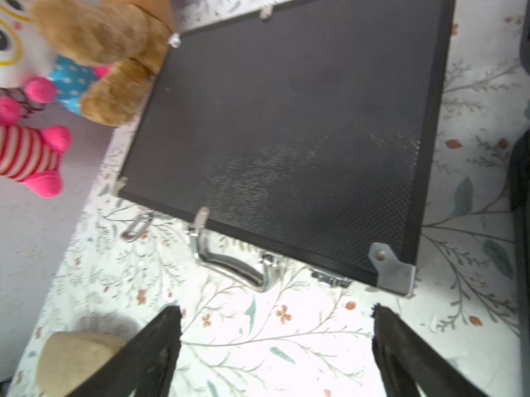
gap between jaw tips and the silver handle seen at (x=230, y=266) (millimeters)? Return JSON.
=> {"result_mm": 146}
